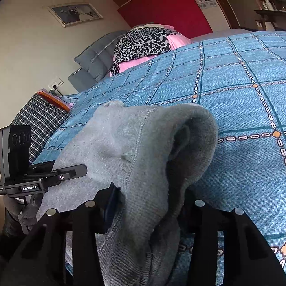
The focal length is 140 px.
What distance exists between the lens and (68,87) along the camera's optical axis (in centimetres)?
127.5

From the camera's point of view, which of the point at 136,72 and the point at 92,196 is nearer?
the point at 92,196

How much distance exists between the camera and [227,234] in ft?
0.178

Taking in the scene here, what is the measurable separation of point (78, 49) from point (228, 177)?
6.838 feet

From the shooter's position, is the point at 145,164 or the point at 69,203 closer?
the point at 145,164

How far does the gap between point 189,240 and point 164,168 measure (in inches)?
2.76

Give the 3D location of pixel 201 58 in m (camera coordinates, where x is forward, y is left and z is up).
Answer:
(0.381, -0.208, 0.303)

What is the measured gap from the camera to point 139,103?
0.356 m

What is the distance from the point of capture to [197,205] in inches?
2.83

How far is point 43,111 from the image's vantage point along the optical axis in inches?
27.43

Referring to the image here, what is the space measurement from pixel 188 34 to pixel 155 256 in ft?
11.765

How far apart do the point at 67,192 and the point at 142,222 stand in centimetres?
14.0

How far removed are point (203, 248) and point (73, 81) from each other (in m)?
1.669

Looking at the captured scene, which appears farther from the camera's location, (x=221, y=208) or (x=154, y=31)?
(x=154, y=31)

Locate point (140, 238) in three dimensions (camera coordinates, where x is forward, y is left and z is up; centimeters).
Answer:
(7.4, 0.2, -6.4)

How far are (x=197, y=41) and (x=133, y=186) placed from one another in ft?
7.277

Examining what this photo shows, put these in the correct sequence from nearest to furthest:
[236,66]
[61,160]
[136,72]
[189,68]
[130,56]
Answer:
[61,160], [236,66], [189,68], [136,72], [130,56]

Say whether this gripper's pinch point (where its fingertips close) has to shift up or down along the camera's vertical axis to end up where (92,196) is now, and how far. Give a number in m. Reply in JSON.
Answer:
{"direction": "down", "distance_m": 0.023}

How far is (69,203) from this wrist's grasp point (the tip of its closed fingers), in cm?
10.9

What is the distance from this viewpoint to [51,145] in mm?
584

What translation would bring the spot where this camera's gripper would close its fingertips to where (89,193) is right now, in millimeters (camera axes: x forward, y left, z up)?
(17, 66, -22)

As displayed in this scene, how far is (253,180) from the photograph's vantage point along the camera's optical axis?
87 millimetres

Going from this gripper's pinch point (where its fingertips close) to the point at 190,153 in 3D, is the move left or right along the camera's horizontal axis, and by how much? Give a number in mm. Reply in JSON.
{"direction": "right", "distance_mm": 37}

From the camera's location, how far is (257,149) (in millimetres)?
107

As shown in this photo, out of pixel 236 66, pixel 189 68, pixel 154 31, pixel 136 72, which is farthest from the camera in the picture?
pixel 154 31

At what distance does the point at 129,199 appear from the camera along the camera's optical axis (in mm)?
85

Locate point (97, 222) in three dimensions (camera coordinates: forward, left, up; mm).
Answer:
(66, 27, -47)
